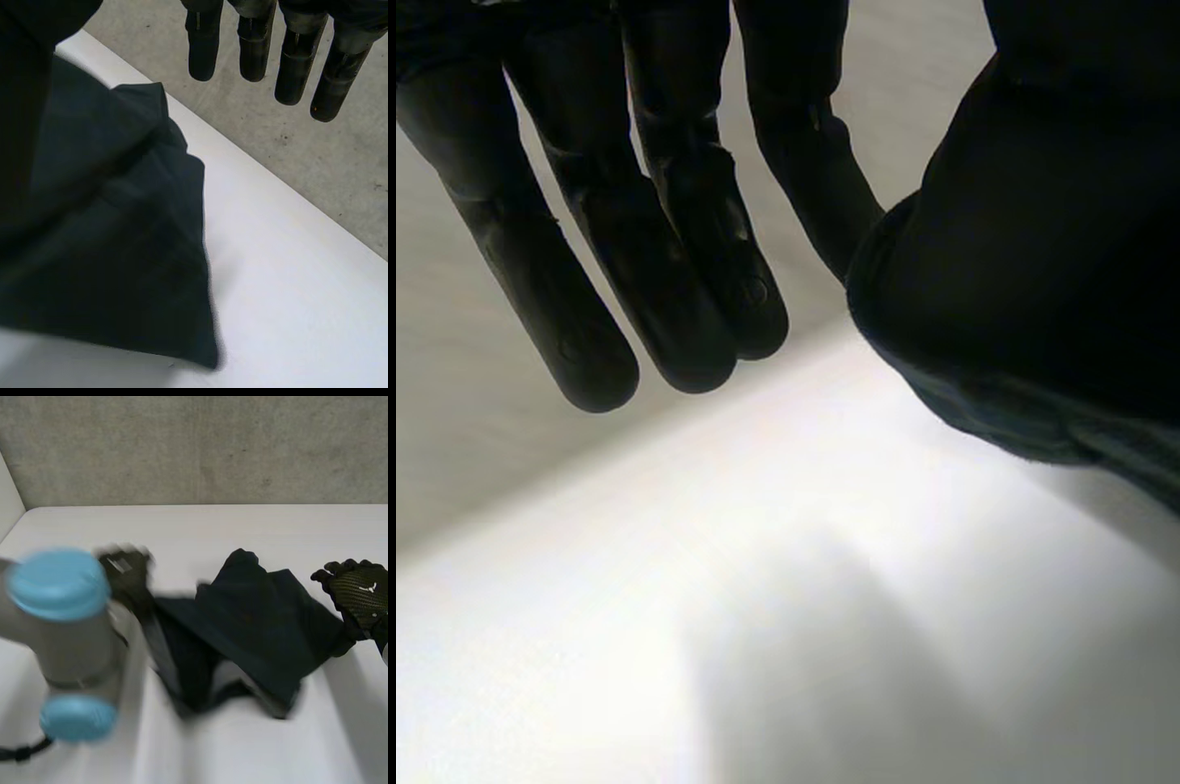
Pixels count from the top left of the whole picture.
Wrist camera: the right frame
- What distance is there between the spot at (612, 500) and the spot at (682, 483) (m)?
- Around 0.072 m.
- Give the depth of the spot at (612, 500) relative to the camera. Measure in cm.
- About 51.8 cm.
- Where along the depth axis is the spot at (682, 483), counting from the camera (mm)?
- Maybe 488 mm.
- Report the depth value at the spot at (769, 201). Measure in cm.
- I'd estimate 66.0 cm.
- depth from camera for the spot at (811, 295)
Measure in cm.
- Roughly 69.5 cm from the viewpoint.
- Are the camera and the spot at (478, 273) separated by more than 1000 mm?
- No
